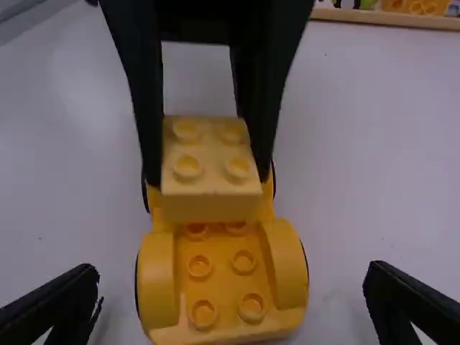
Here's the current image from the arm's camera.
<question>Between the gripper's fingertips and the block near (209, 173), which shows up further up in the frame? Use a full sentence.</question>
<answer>The block near (209, 173) is further up in the frame.</answer>
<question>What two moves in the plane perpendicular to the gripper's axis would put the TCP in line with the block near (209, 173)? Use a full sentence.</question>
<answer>In the gripper's frame, pointing the fingers straight at the block near (209, 173) calls for a shift of 0.3 inches to the left and 1.3 inches up.</answer>
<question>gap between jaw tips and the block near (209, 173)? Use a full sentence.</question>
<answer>The gap between the jaw tips and the block near (209, 173) is about 1.4 inches.</answer>
